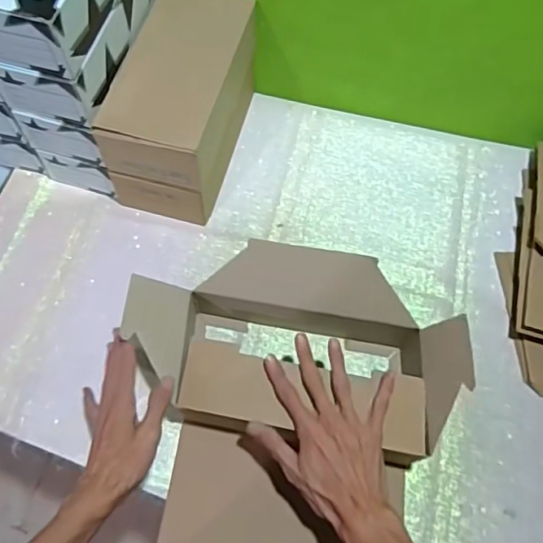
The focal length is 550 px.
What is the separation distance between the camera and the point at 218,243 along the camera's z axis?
82.0 cm

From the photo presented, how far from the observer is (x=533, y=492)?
733 millimetres

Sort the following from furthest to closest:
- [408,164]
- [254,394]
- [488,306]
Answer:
[408,164] → [488,306] → [254,394]

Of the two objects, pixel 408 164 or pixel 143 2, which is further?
pixel 408 164

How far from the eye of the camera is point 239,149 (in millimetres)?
884

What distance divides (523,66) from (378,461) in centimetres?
53.5

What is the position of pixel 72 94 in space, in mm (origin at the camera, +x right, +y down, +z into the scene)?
(-234, -208, 599)

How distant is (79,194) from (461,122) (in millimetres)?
617

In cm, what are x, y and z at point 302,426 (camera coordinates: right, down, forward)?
(2.7, 15.8, 62.8)

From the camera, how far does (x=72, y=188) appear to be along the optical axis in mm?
836

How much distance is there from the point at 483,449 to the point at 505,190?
37.2cm

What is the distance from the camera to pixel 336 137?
35.25 inches

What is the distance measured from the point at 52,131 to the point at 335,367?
46.2 cm

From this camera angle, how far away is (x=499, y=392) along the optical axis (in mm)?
764

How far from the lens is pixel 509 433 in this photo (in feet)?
2.459

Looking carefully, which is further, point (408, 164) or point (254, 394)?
point (408, 164)

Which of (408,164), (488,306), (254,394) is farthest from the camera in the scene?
(408,164)

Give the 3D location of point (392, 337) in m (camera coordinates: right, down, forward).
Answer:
(0.144, 0.074, 0.731)

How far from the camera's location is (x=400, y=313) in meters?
0.685

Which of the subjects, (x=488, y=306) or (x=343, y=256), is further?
(x=488, y=306)

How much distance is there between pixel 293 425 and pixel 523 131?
0.560 m

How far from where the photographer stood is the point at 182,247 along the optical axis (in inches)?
32.03

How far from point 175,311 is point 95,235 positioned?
0.789 feet
